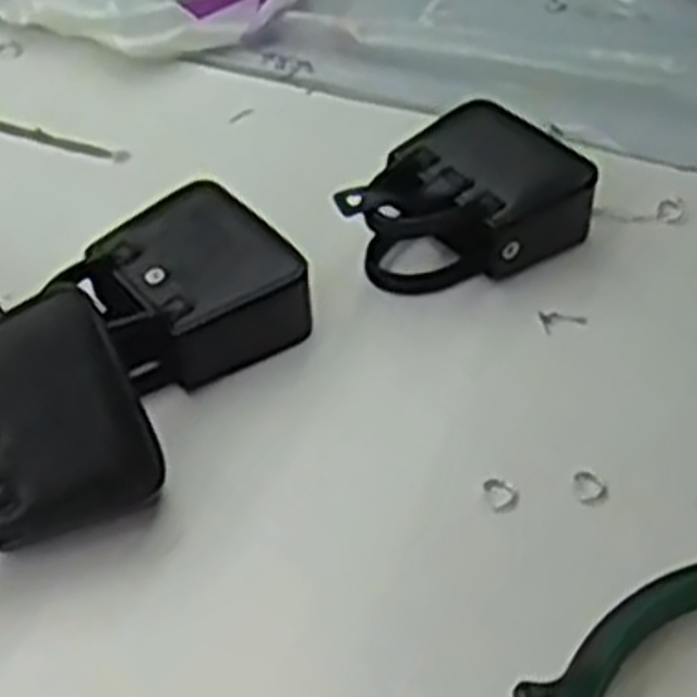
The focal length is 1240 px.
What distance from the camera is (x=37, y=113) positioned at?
1.996ft

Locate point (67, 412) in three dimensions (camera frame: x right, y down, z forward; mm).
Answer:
(-93, 21, 412)

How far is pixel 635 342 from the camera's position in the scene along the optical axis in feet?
1.596

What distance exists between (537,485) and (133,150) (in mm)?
267

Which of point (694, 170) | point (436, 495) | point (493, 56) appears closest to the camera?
point (436, 495)

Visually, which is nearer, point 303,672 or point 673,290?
point 303,672

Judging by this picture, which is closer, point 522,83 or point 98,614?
point 98,614

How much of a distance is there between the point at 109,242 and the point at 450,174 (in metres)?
0.143

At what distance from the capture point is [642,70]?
619 millimetres

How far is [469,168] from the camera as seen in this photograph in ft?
1.700

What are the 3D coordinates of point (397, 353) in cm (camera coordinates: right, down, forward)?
(1.9, 0.2, 48.5)

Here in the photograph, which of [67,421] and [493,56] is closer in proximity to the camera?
[67,421]

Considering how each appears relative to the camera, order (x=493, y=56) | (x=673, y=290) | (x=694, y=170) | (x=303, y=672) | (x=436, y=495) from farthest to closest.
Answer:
(x=493, y=56), (x=694, y=170), (x=673, y=290), (x=436, y=495), (x=303, y=672)

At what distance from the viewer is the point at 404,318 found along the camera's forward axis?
50.0 centimetres

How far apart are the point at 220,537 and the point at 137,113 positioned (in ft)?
0.851

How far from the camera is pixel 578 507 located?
0.438 m

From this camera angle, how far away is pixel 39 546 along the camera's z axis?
42.5 cm

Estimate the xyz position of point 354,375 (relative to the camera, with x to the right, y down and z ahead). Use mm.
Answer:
(3, 10, 476)

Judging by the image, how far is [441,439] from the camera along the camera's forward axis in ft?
1.497

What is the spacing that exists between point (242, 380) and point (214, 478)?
0.173 feet

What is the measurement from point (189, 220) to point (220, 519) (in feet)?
0.425

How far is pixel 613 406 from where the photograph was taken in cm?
46.2

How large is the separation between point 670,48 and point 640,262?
177mm
